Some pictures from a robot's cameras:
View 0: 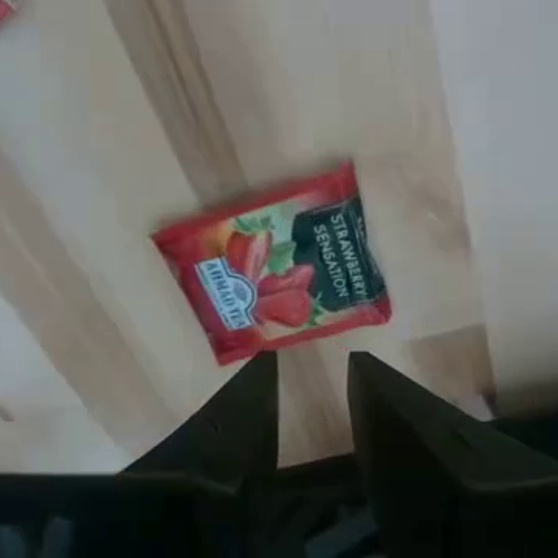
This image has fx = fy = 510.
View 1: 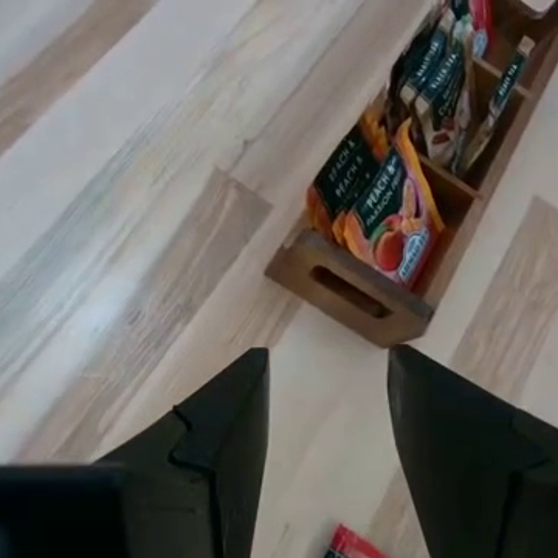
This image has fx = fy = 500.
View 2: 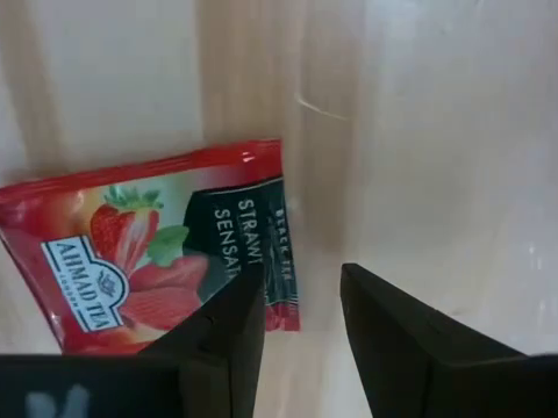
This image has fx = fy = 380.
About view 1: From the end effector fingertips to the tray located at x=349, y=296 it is 13.6 cm.
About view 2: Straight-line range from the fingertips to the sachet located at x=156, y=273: 4.2 cm.
